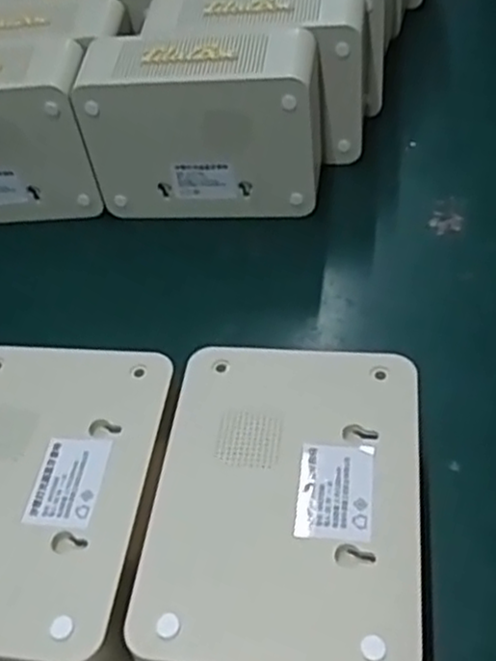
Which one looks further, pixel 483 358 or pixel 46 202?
pixel 46 202

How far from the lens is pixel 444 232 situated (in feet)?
1.49

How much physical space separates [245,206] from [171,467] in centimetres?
21.7

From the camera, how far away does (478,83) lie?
0.55 meters

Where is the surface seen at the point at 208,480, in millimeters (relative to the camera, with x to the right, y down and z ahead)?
(-16, 61, 302)

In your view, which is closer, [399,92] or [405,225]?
[405,225]

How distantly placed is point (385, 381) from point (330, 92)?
221mm

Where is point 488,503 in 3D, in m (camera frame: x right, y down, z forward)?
(0.110, 0.079, 0.344)

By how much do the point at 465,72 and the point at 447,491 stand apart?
35.0cm

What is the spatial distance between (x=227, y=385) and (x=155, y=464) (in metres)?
0.05

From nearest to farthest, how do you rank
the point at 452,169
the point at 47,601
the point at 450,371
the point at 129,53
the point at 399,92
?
1. the point at 47,601
2. the point at 450,371
3. the point at 129,53
4. the point at 452,169
5. the point at 399,92

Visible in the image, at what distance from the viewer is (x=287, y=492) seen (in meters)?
0.29

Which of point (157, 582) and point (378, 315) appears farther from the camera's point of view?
point (378, 315)

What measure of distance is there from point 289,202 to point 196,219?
63 mm

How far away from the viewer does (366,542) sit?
0.911ft

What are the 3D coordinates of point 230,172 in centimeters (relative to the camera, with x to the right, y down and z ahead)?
(-1.1, -9.7, 45.7)

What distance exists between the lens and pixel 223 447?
1.016 ft

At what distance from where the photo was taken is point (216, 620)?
0.26 metres

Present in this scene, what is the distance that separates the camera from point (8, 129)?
44.8 cm

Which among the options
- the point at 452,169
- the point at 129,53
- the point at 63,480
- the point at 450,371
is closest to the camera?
the point at 63,480

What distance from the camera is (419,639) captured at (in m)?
0.25

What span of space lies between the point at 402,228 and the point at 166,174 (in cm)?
15.1

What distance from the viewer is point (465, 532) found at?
1.109 ft
